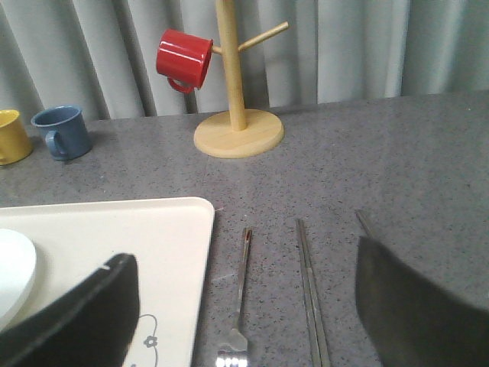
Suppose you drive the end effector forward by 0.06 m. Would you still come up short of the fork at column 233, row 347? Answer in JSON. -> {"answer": true}
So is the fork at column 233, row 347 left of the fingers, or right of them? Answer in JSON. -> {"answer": "left"}
